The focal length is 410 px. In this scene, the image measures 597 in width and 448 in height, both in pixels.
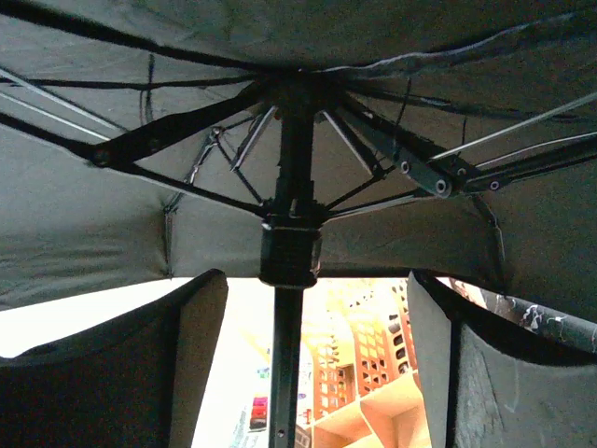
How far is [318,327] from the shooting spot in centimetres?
65.3

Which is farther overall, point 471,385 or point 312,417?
point 312,417

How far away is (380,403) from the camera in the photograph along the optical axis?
476 millimetres

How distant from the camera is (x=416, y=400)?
0.473 m

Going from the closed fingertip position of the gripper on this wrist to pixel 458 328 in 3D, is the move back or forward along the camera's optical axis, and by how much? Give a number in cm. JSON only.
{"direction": "back", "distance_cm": 6.4}

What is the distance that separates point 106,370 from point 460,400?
2.78 inches

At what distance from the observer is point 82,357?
0.069m

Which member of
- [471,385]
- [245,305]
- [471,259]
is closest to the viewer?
[471,385]

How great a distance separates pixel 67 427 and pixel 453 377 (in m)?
0.074

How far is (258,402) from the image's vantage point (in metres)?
0.592

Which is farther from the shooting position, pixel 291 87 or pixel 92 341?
pixel 291 87

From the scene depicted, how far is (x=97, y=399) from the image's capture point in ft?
0.229

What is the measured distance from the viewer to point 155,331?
92 mm

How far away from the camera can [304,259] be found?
0.147m

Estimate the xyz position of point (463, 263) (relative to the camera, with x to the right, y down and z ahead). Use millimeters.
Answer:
(206, 50, 489)

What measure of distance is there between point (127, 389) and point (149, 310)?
27 millimetres

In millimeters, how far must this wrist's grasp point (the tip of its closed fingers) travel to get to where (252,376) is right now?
518

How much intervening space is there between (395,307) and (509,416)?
23.37 inches

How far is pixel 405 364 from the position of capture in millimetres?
557

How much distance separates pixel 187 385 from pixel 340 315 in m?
0.590

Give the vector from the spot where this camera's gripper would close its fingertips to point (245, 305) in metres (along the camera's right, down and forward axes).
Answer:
(-0.091, 0.115, 0.524)

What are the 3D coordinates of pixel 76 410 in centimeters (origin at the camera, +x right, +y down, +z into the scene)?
(-3.4, 2.9, 6.4)

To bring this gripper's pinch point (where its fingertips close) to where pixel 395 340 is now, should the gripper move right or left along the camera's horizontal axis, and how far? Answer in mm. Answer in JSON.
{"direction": "right", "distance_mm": 141}

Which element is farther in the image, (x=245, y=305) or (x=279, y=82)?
(x=245, y=305)

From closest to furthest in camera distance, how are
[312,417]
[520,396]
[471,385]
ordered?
[520,396]
[471,385]
[312,417]

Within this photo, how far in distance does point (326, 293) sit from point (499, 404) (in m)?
0.655

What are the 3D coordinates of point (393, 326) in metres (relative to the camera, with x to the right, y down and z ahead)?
(0.148, 0.159, 0.617)
